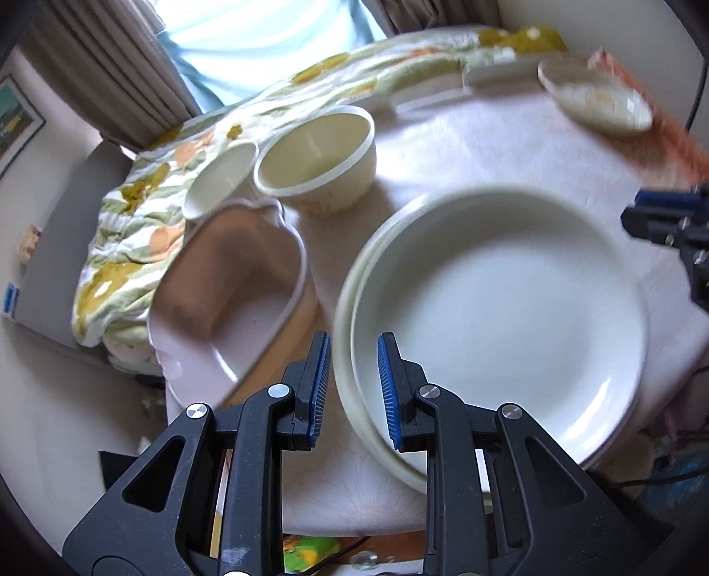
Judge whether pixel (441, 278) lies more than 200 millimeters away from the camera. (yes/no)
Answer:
no
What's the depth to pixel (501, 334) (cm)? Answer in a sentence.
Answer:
The camera sees pixel (501, 334) at a depth of 13.8 centimeters.
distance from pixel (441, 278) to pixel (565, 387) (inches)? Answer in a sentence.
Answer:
distance from pixel (441, 278) to pixel (565, 387) is roughly 4.3 inches
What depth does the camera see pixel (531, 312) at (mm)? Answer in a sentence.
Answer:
Measured from the camera, pixel (531, 312) is 139 millimeters away.
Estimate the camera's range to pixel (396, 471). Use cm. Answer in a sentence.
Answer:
In this image, the depth of pixel (396, 471) is roughly 10.8 centimeters.
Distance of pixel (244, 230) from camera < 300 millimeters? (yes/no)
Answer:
yes
